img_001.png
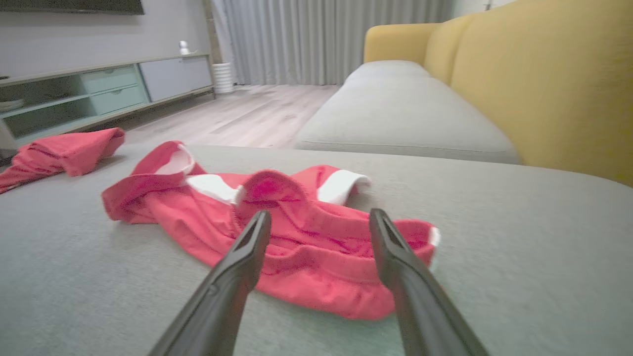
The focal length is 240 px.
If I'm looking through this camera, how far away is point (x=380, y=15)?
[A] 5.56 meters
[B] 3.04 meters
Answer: B
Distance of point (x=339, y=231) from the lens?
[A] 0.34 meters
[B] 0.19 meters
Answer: B
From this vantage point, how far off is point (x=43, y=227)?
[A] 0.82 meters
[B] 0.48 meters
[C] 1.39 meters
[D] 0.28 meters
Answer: D
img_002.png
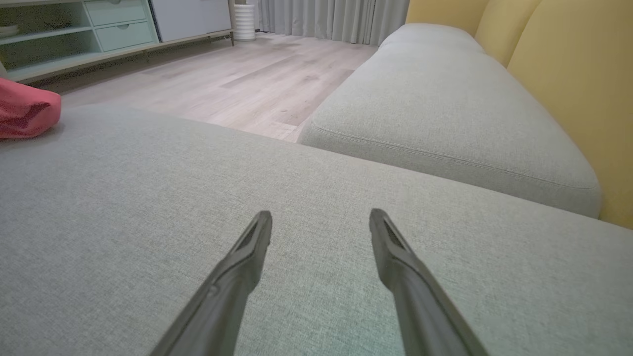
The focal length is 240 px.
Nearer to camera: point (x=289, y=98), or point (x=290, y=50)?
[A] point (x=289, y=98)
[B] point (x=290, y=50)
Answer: A
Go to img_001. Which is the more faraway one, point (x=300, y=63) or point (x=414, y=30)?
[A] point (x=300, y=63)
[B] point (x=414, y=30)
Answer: A
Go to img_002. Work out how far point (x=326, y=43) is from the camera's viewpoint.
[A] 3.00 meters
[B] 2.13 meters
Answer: A
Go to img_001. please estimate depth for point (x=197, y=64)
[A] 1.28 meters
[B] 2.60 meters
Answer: B
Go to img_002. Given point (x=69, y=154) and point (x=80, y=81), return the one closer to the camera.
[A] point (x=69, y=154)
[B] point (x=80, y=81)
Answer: A
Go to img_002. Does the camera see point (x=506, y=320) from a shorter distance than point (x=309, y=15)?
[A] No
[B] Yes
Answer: B
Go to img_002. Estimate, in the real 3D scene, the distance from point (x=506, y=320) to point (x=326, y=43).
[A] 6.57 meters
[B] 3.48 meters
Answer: B
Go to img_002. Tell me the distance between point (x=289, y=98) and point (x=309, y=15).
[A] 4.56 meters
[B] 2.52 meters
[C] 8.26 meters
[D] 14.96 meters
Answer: B
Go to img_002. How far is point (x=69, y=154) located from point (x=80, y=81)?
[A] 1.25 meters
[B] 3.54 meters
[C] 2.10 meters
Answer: C
